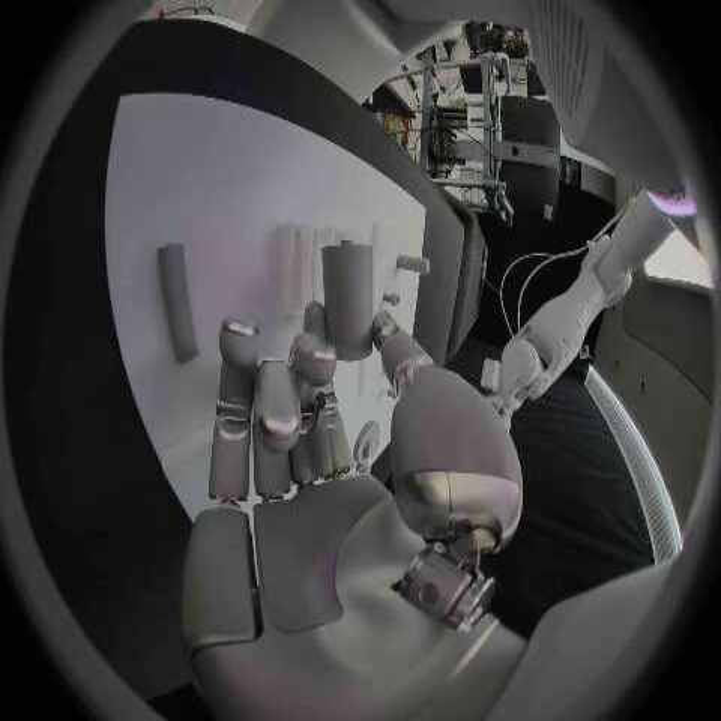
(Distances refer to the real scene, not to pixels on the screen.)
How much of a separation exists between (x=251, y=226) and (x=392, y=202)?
181mm

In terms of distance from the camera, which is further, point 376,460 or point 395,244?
point 376,460

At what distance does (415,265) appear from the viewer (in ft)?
0.772

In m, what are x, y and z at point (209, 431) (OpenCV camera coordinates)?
(-0.105, 0.042, 0.120)

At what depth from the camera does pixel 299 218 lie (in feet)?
0.444

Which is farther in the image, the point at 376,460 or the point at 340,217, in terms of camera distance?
the point at 376,460

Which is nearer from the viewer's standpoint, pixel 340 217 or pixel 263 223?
pixel 263 223

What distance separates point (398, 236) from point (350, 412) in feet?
0.653

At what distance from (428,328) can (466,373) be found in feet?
4.686

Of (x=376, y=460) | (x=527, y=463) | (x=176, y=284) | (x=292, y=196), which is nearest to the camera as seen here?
(x=176, y=284)

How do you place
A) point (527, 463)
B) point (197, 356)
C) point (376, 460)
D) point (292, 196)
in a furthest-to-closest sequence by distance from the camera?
point (527, 463) → point (376, 460) → point (292, 196) → point (197, 356)

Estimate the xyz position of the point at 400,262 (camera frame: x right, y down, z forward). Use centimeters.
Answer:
(5.9, -10.2, 24.7)

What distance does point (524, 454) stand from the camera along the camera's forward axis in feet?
3.291

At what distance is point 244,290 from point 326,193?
94 mm

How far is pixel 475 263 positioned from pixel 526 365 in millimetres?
982

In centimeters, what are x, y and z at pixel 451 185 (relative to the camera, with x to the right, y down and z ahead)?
(51.8, -75.1, 86.4)

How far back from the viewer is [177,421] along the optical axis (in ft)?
0.327

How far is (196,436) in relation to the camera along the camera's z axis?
0.366ft

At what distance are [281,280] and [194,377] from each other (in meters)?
0.082

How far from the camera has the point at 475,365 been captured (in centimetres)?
173.5

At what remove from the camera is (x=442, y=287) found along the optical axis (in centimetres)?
49.6

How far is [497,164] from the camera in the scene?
73.4 cm

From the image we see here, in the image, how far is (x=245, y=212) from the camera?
0.104m
